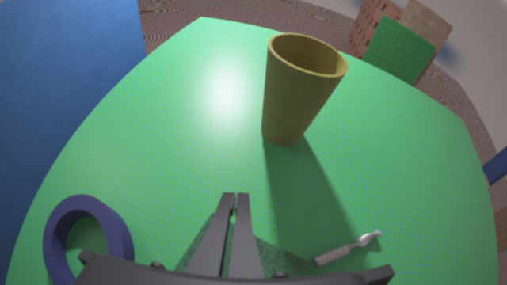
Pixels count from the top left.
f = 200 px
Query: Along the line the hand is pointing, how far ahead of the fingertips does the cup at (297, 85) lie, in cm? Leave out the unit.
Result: 6.4
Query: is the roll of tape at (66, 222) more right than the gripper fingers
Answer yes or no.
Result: no
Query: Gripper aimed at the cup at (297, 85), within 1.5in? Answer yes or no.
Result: no
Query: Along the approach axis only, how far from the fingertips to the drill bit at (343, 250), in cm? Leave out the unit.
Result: 2.3
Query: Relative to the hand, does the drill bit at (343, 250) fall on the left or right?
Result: right
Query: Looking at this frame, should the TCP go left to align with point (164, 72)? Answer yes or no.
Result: yes
